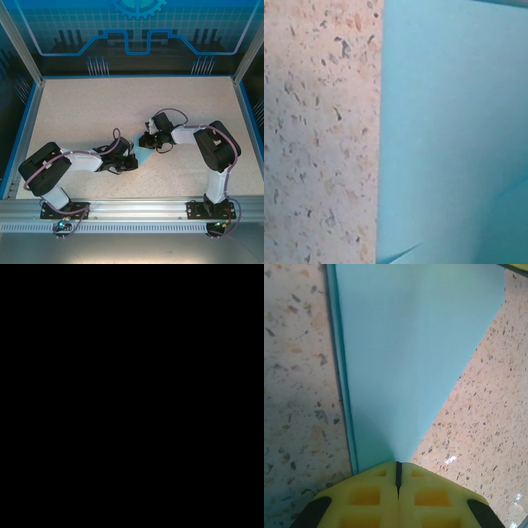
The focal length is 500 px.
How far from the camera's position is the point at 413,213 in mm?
100

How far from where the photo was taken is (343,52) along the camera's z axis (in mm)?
110

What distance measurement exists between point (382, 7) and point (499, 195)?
1.69 inches

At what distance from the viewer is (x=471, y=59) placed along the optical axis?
83 millimetres

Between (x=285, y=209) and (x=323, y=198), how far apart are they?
0.071 ft

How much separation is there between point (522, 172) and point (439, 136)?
0.018 m

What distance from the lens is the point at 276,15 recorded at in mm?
130

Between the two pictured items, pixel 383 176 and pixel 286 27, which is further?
pixel 286 27

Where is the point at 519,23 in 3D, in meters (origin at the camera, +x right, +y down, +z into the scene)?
(0.019, -0.016, 0.074)

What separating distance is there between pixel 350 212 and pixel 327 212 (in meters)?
0.010

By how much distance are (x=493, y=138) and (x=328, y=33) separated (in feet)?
0.160

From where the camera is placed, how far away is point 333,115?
0.385 ft

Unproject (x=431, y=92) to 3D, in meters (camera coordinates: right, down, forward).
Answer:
(0.007, -0.007, 0.091)

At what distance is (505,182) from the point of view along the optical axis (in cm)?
8.3

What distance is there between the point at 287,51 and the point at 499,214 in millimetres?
71

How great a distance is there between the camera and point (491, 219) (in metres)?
0.085

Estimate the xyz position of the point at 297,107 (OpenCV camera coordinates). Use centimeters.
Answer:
(-2.4, -0.6, 12.9)

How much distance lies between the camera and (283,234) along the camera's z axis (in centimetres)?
14.7

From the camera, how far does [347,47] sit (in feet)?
0.358
